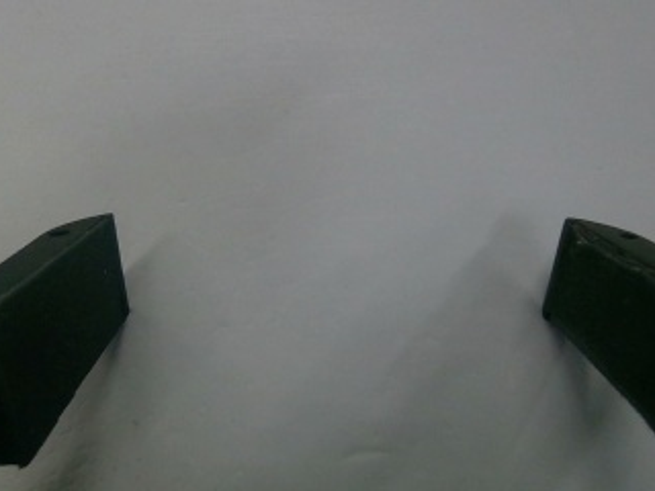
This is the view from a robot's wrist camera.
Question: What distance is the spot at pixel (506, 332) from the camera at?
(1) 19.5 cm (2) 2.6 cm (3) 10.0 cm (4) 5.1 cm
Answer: (3)

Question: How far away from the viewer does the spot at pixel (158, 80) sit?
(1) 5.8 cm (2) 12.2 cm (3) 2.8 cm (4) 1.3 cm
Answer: (2)

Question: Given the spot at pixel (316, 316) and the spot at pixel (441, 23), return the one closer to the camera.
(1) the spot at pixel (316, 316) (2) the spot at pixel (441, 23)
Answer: (1)

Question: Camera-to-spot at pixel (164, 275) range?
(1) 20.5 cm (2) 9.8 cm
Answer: (2)

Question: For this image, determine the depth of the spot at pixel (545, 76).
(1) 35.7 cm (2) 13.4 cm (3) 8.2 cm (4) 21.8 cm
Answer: (2)

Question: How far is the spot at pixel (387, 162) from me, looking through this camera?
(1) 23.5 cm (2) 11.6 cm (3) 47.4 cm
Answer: (2)

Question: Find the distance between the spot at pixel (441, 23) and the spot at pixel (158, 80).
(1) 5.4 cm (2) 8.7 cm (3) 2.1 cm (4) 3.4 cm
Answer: (2)

